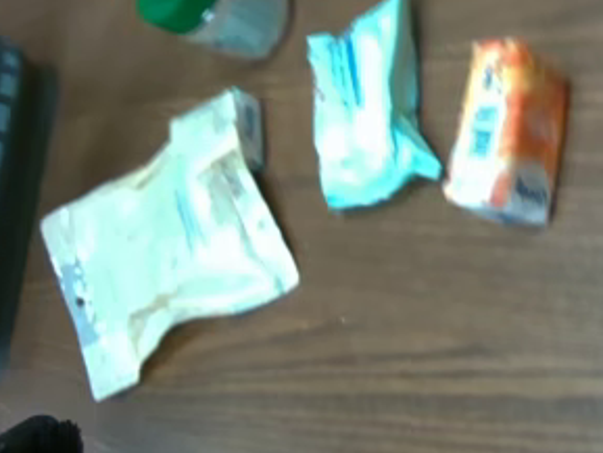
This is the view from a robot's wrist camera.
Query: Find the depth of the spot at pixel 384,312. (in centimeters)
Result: Its depth is about 37.8 centimeters.
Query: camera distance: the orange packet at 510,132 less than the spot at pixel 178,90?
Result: Yes.
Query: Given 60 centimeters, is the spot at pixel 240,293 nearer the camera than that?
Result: Yes.
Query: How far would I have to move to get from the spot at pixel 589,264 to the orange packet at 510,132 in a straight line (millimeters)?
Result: Approximately 72 millimeters.
